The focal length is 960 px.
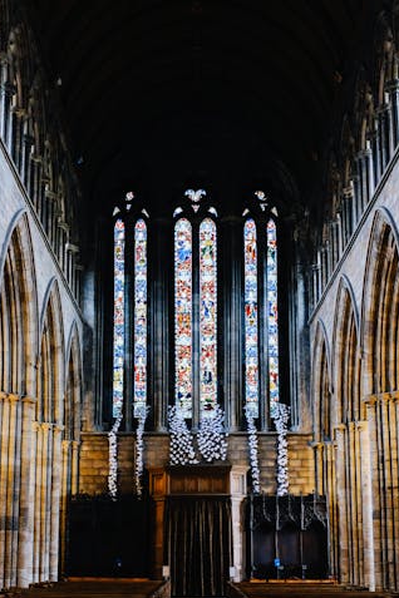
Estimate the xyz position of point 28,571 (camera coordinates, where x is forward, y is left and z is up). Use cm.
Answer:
(2029, 369, -586)

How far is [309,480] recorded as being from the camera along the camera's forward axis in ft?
92.2

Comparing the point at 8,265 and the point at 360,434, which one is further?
the point at 360,434

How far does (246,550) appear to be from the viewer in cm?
2562

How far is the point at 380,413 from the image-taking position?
64.9 ft

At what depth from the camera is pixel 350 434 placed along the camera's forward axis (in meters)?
23.8

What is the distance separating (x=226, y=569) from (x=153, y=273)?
9645mm

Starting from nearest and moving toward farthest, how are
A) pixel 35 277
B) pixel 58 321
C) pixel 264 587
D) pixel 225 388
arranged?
pixel 264 587
pixel 35 277
pixel 58 321
pixel 225 388

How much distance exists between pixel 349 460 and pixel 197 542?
472cm

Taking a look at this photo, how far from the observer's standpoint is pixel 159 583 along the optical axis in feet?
63.1

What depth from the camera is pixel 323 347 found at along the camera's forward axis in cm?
2691

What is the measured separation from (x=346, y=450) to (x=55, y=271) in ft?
28.1

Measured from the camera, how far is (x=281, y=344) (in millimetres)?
29872

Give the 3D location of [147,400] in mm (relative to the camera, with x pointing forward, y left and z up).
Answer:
(28978, 1584, -3093)

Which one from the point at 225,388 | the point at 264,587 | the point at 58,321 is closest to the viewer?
the point at 264,587

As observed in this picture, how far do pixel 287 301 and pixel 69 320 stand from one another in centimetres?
733

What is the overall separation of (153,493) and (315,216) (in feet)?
30.2

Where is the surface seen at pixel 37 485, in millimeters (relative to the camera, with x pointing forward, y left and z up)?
(22727, 3898, -4483)

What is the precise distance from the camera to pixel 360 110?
21.7 metres

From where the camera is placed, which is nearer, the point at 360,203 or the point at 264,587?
the point at 264,587

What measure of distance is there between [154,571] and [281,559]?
3.49 meters

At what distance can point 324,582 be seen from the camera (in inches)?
928

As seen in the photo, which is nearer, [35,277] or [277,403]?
[35,277]
